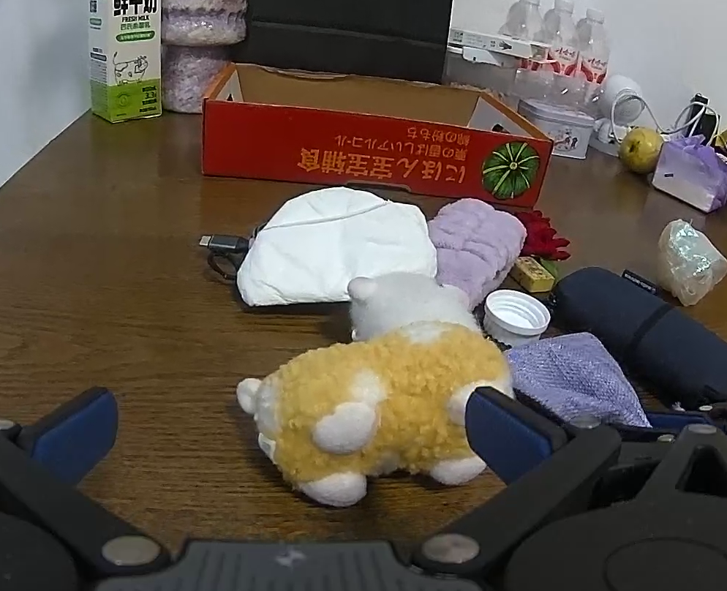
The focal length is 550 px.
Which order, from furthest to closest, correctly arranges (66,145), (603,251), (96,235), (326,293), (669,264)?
(66,145), (603,251), (669,264), (96,235), (326,293)

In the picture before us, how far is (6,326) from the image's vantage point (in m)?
0.253

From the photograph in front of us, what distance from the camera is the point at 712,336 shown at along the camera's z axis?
296mm

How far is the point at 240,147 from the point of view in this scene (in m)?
0.455

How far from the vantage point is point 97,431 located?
0.118 meters

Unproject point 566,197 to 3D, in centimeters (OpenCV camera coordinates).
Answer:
(22.9, -10.6, 57.5)

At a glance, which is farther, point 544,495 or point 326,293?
point 326,293

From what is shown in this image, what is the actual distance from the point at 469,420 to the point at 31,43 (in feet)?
2.739

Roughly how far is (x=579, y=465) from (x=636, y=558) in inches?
1.17

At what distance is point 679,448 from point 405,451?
0.400 feet

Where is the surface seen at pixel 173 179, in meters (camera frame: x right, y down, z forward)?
(-0.168, -0.103, 0.458)

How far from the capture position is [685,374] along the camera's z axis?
0.889 feet

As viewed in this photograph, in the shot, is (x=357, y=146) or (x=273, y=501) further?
(x=357, y=146)

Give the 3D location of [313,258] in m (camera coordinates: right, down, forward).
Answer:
(-0.028, -0.021, 0.306)

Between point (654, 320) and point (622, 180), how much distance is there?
457mm

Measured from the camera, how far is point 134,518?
7.08 inches

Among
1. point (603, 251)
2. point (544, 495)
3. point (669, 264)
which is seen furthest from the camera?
point (603, 251)

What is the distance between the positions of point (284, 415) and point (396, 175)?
1.111 ft

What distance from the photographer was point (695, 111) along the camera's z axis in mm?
850

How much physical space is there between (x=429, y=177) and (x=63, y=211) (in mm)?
319

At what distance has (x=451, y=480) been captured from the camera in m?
0.205

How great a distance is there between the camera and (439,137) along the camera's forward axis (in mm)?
468
